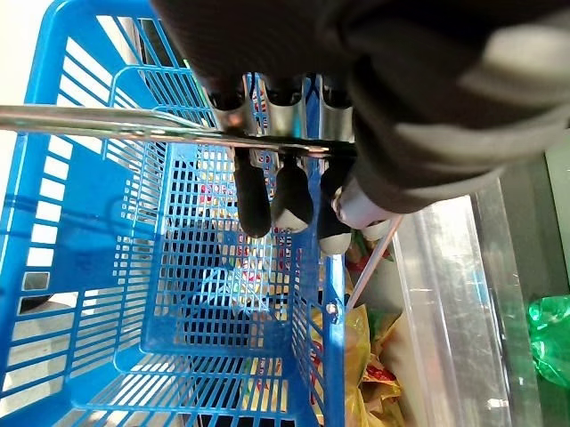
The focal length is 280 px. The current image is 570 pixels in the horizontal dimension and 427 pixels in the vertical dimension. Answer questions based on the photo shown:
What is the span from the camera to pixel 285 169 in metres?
0.133

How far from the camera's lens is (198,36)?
0.066 meters

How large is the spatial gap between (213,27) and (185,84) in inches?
13.15

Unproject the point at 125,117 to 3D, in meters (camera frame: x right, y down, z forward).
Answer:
(-0.067, -0.045, 0.113)

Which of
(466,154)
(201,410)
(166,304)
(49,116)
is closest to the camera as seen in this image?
(466,154)

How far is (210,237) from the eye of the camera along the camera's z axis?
44.5 centimetres

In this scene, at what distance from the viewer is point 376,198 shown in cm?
8.6

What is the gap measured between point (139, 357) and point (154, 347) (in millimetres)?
22

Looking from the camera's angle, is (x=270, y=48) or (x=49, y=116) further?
(x=49, y=116)

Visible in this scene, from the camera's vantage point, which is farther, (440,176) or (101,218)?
(101,218)

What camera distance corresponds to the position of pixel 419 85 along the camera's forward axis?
0.050m

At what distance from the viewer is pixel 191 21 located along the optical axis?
0.062 meters

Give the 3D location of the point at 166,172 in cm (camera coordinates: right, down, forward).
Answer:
(-19.7, -9.1, 44.0)

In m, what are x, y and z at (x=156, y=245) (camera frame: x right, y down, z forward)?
(-0.205, 0.025, 0.424)

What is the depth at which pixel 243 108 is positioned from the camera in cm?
11.5

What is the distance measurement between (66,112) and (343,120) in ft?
0.372

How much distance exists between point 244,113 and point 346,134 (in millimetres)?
47

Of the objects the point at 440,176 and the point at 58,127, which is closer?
the point at 440,176

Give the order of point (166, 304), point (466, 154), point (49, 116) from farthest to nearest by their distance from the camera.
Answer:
point (166, 304)
point (49, 116)
point (466, 154)

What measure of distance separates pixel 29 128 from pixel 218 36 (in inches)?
3.97

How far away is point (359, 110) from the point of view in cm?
6.3

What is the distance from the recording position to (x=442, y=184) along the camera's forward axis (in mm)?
69

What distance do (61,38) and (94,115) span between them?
8.38 inches
